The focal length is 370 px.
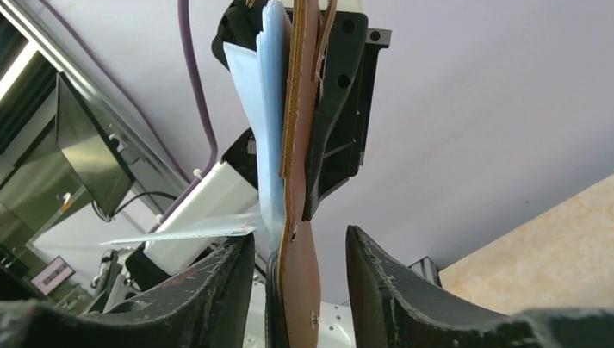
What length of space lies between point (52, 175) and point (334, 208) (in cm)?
432.1

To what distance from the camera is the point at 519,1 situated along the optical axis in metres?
0.562

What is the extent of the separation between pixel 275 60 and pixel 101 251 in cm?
393.3

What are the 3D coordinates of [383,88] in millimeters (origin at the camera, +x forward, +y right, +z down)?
(646, 133, -148)

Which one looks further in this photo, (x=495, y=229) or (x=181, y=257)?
(x=495, y=229)

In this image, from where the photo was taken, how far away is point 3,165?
4039 mm

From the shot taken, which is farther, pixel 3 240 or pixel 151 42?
pixel 3 240

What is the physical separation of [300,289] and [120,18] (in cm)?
71.1

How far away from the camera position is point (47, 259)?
10.938 feet

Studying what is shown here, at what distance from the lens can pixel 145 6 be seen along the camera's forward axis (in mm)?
661

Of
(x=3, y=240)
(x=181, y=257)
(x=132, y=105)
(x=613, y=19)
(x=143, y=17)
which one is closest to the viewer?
(x=181, y=257)

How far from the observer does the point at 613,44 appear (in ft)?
1.839

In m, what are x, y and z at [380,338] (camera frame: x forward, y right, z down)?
(0.076, 0.015, 0.034)

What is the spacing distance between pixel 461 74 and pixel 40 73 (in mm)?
4011

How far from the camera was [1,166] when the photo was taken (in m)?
4.040

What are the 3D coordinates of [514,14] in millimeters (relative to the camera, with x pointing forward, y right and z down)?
(569, 319, -245)

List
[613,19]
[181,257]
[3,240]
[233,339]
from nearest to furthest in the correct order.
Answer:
1. [233,339]
2. [181,257]
3. [613,19]
4. [3,240]

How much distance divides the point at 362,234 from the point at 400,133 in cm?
56.9

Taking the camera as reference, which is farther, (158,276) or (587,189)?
(587,189)

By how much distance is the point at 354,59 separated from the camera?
0.690ft

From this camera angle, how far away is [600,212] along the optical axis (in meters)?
0.540

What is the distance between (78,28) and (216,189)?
0.544 metres

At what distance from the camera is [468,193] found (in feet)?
2.260
